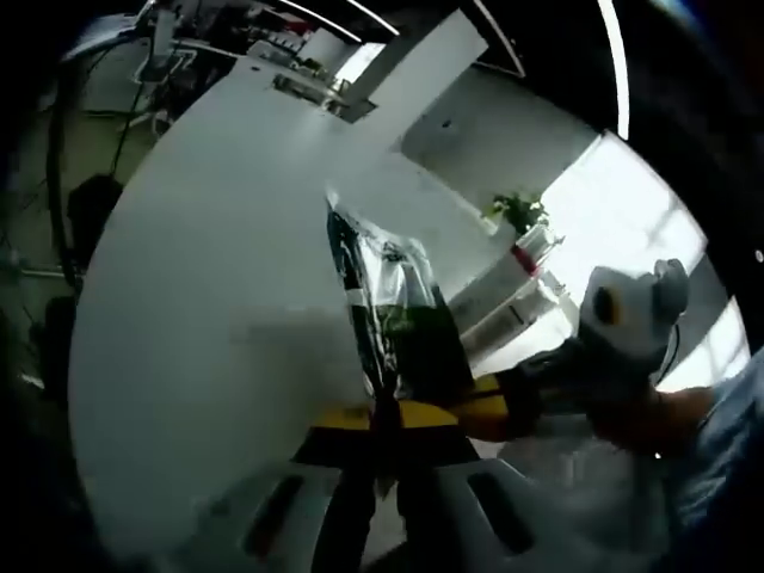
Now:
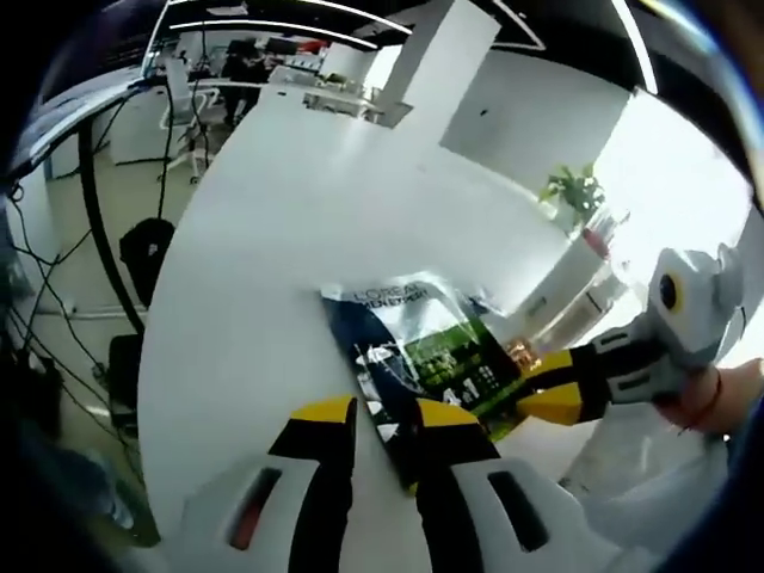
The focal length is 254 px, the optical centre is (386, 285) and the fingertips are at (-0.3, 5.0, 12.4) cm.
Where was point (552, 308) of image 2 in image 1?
[472, 317]
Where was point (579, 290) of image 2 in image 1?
[501, 301]
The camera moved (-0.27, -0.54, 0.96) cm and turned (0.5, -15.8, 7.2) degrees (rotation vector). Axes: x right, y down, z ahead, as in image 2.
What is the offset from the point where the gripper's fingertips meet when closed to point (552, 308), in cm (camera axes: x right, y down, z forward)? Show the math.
Same point in image 1: (472, 317)
Lens distortion: too large to triangulate
Estimated depth: about 22.2 cm
Right of the camera: about 17.2 cm
Down from the camera: about 2.4 cm
From the fingertips = (right, down, depth) - fingertips = (17.2, 2.4, 22.2) - (-0.3, 5.0, 12.4) = (17.5, -2.6, 9.8) cm
Would closing now pinch that exact spot? no
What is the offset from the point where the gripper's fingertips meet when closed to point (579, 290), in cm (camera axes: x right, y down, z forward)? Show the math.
Same point in image 1: (501, 301)
Lens distortion: too large to triangulate
Estimated depth: about 19.9 cm
Right of the camera: about 19.2 cm
Down from the camera: about 0.5 cm
From the fingertips = (right, down, depth) - fingertips = (19.2, 0.5, 19.9) - (-0.3, 5.0, 12.4) = (19.5, -4.5, 7.5) cm
Would closing now pinch that exact spot? no
